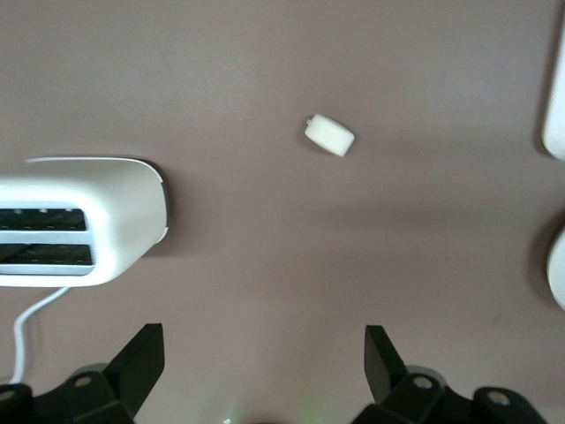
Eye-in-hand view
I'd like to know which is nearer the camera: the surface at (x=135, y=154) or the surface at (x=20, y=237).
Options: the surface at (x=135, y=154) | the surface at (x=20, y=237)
the surface at (x=20, y=237)
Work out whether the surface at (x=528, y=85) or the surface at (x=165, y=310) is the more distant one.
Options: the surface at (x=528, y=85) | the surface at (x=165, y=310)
the surface at (x=165, y=310)
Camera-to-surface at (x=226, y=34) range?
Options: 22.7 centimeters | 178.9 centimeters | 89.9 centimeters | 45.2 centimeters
45.2 centimeters
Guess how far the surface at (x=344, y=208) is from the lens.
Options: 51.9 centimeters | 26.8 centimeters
51.9 centimeters
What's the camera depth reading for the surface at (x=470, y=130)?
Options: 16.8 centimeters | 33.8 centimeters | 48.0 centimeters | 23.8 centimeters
48.0 centimeters
